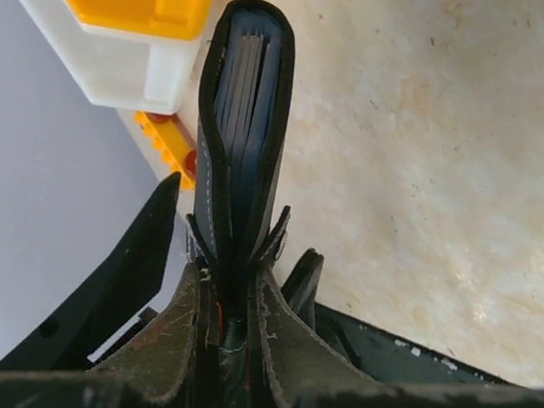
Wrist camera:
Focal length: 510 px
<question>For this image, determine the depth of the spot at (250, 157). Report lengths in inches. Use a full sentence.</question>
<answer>Relative to the camera, the spot at (250, 157) sits at a depth of 5.5 in.</answer>
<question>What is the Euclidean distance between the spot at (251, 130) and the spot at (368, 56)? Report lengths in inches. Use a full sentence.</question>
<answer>The real-world distance between the spot at (251, 130) and the spot at (368, 56) is approximately 4.5 in.</answer>
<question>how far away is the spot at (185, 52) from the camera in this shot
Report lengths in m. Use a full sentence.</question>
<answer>The distance from the camera to the spot at (185, 52) is 0.310 m.</answer>
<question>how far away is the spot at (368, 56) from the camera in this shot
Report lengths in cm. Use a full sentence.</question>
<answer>From the lens, the spot at (368, 56) is about 23.3 cm away.</answer>
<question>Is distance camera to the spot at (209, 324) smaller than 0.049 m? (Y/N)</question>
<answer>N</answer>
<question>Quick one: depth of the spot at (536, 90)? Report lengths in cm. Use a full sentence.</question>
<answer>The z-distance from the camera to the spot at (536, 90) is 17.7 cm.</answer>
